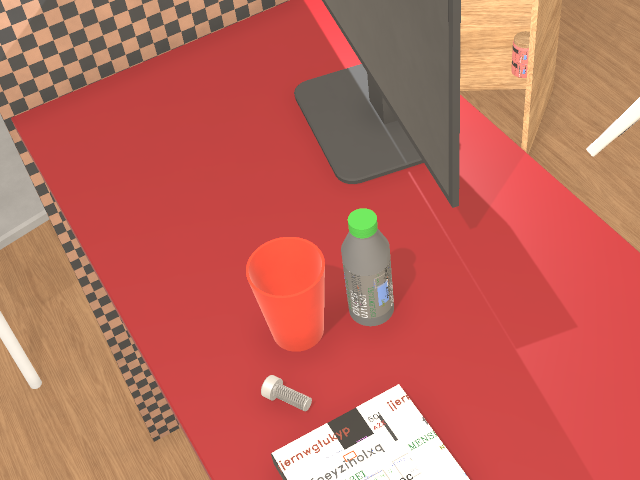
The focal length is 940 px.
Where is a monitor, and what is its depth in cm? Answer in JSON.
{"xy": [399, 75], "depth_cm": 108.8}
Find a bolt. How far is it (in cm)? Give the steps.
Pixel: (284, 393)
Endpoints: (263, 383), (309, 406)
Apparent size = √((309 - 263)² + (406 - 383)²) = 51 px
Actual size ≈ 5.5 cm
Depth = focal length × actual size / apparent size = 940 × 5.5 / 51 = 101.4 cm
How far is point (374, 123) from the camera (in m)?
1.271
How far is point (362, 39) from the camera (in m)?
1.196
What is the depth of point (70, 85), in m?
1.393
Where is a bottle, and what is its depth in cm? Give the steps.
Pixel: (367, 270)
Endpoints: (343, 269), (390, 265)
Apparent size = √((390 - 343)² + (269 - 265)²) = 47 px
Actual size ≈ 5.0 cm
Depth = focal length × actual size / apparent size = 940 × 5.0 / 47 = 100.0 cm
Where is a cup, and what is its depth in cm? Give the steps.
Pixel: (290, 276)
Endpoints: (285, 237), (285, 349)
Apparent size = 349 - 237 = 112 px
Actual size ≈ 12.7 cm
Depth = focal length × actual size / apparent size = 940 × 12.7 / 112 = 106.6 cm
